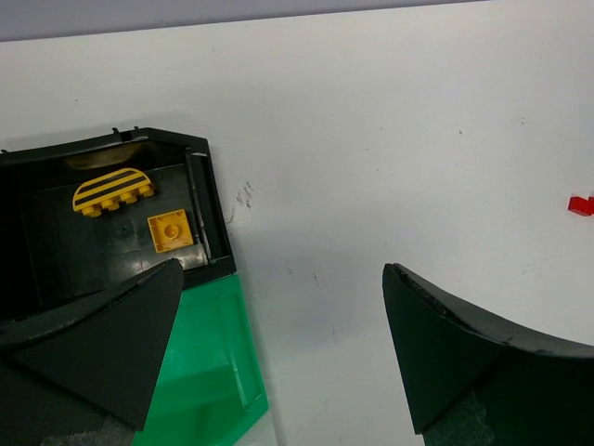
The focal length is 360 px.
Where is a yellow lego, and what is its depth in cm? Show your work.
Location: (102, 192)
Endpoints: (73, 206), (148, 177)
Span in pixels = sqrt((148 - 73)**2 + (206 - 177)**2) = 80 px
Physical span ~ 6.3 cm
Distance from the camera = focal length * physical span / span in pixels = 360 * 6.3 / 80 = 28.4 cm
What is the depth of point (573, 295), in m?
0.409
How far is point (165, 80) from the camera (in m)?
0.341
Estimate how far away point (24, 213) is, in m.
0.309
